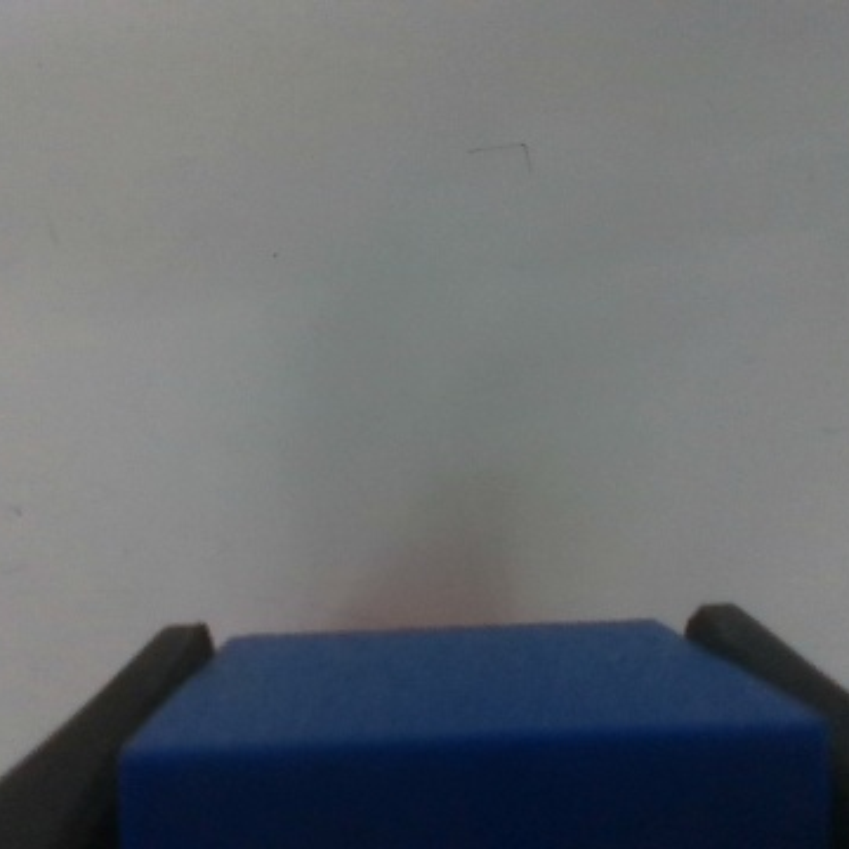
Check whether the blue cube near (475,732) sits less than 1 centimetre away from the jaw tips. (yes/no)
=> No
